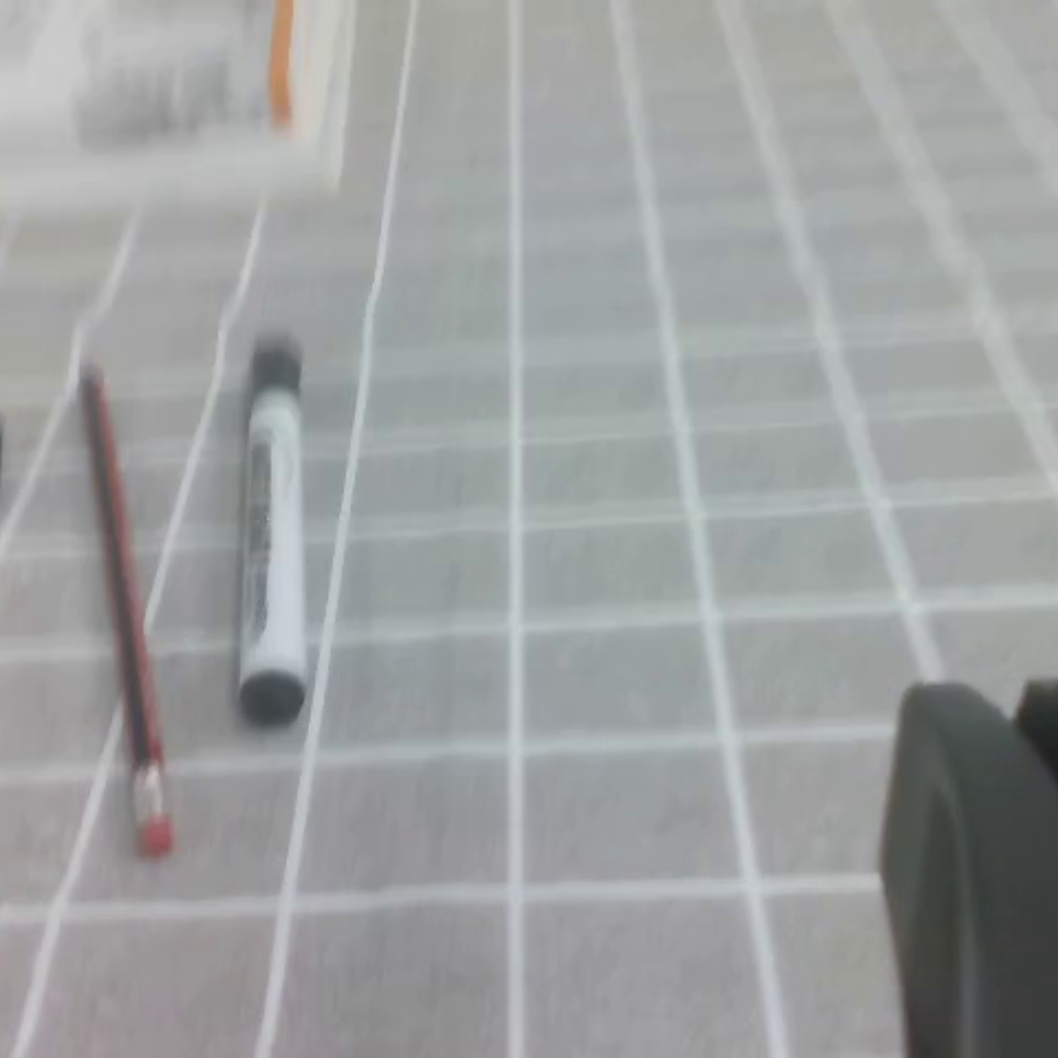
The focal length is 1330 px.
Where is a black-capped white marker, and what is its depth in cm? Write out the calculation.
Pixel: (272, 534)
Edges: (243, 530), (303, 531)
Apparent span = √((303 - 243)² + (531 - 530)²) = 60 px
Actual span ≈ 1.5 cm
Depth = focal length · actual span / apparent span = 1330 · 1.5 / 60 = 33.2 cm
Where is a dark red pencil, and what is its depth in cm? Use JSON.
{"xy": [135, 666], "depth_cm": 32.8}
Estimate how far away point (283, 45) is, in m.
0.500
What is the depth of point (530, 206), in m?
0.487
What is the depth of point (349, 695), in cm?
31.7
